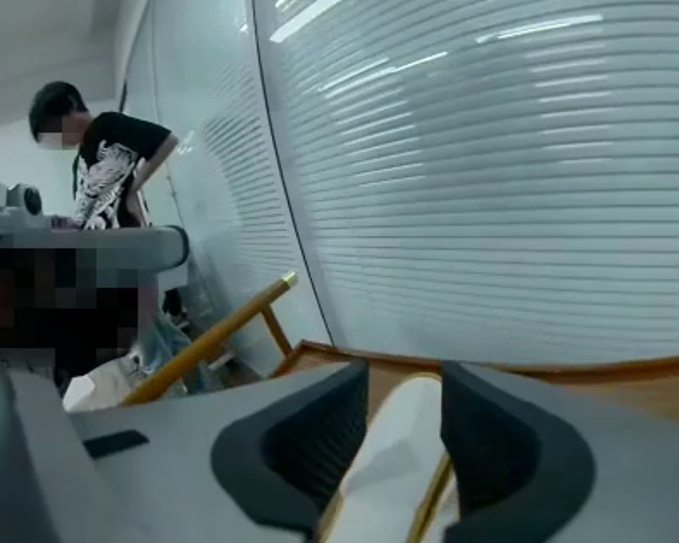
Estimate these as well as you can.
**camera to pixel (x=435, y=35) distance pls**
11.0 in.

**camera to pixel (x=185, y=185) distance pls**
46.4 in.

**camera to pixel (x=610, y=357) distance pls**
11.4 in.

**camera to pixel (x=214, y=273) distance pls**
52.3 in.

**camera to pixel (x=354, y=76) distance pls**
15.9 in.

**camera to pixel (x=562, y=373) distance pls**
9.6 in.

**Camera distance of pixel (x=359, y=204)?**
20.6 in.

